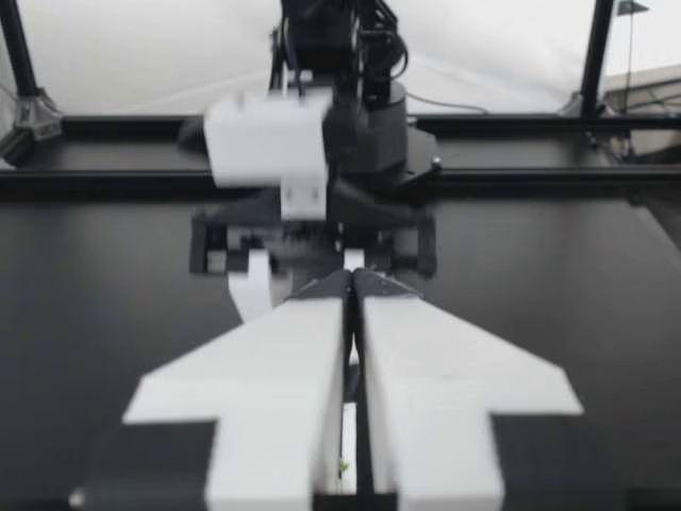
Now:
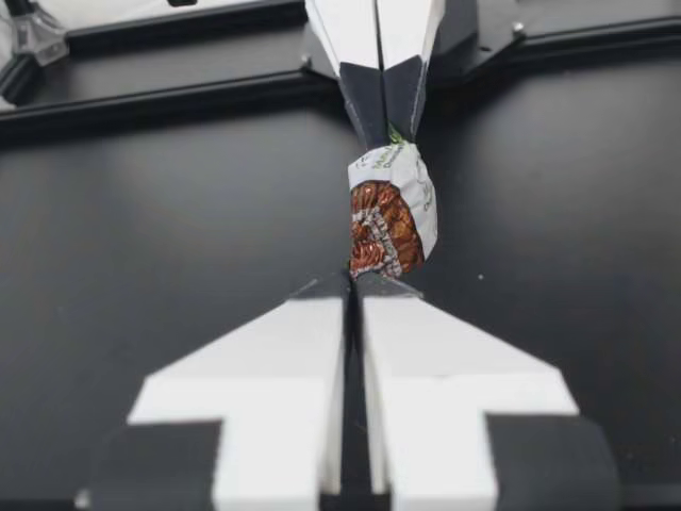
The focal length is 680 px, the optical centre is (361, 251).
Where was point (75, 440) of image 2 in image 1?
[57, 415]
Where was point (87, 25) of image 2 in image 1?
[80, 113]
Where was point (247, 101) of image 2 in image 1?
[217, 189]
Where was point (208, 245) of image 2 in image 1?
[177, 288]
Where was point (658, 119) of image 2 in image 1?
[532, 237]
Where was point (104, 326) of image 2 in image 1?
[86, 338]
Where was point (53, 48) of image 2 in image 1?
[49, 127]
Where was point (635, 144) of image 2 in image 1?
[514, 251]
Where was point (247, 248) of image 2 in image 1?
[210, 293]
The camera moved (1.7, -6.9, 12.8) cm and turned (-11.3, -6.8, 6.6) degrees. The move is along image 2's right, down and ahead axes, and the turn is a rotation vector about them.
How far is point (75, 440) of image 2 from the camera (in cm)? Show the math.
Same point in image 1: (57, 415)
Lens distortion: small
Corrected for the turn = (57, 415) rotated by (11.3, 6.8, -6.6) degrees = (169, 301)
Shift in y = 301 - 440 = -139 px
Pixels from centre = 301 - 251 = 50 px
Depth = (focal length * move down - pixels from centre * move ahead) / shift = (680 * (-6.9) - 50 * 12.8) / (-139) = (-4692 - 640) / (-139) = -5332 / (-139) = 38.4 cm
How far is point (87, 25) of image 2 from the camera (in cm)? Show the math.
Same point in image 1: (80, 113)
Lens distortion: small
Corrected for the turn = (80, 113) rotated by (11.3, 6.8, -6.6) degrees = (136, 5)
Shift in x = 136 - 87 = 49 px
Pixels from centre = 136 - 361 = -225 px
Depth = (focal length * move right - pixels from centre * move ahead) / shift = (680 * 1.7 - (-225) * 12.8) / 49 = (1156 - (-2880)) / 49 = 4036 / 49 = 82.4 cm
